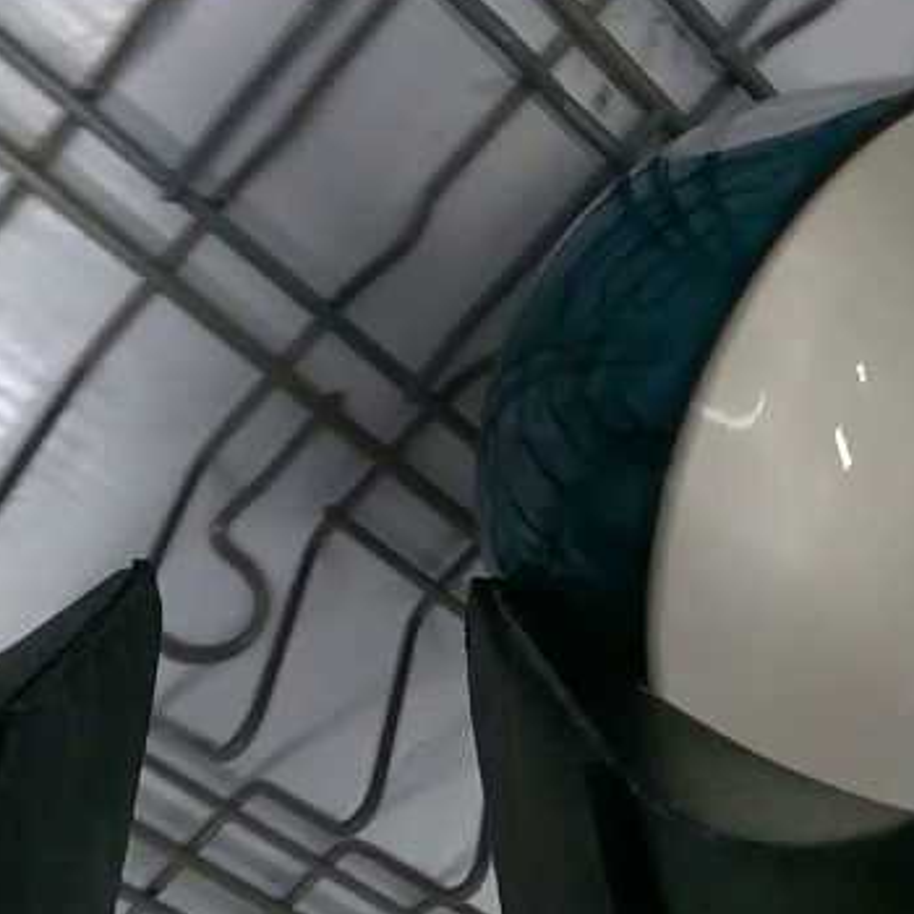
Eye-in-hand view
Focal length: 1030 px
Q: Estimate depth: the dish rack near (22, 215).
A: approx. 18.4 cm
Q: How far is the dish rack displaced sideways from the gripper fingers?
A: left by 5.4 cm
